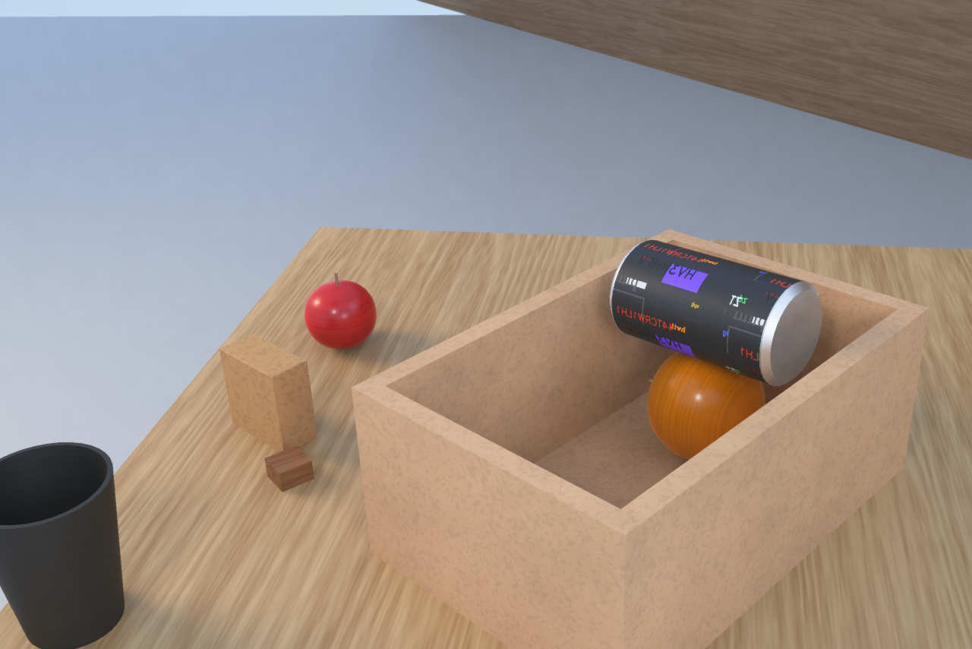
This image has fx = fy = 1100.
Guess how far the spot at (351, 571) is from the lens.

67.1 centimetres

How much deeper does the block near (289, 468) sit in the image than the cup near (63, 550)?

16.1 centimetres

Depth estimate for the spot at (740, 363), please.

66.3 centimetres

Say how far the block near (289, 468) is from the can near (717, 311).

30.3 centimetres

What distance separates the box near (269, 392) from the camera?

76.6 centimetres

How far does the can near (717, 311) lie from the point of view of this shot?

66.4 centimetres

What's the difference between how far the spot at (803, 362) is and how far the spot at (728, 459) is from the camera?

12.8 centimetres

